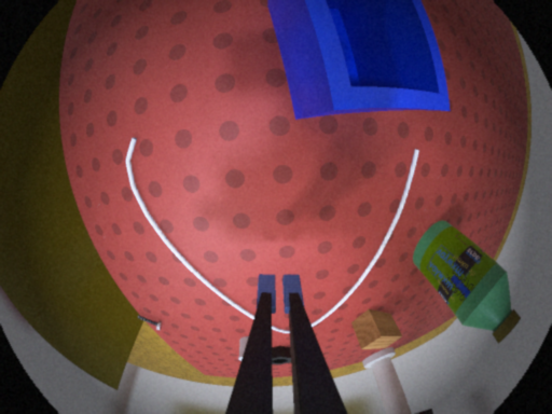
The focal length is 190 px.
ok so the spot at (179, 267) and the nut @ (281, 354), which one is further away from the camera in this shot The nut @ (281, 354)
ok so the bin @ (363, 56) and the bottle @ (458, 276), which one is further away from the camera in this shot The bottle
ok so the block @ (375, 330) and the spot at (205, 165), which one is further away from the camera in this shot The block @ (375, 330)
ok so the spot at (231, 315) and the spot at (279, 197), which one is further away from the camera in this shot The spot at (231, 315)
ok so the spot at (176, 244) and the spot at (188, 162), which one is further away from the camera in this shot The spot at (176, 244)
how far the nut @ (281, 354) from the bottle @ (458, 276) 248 mm
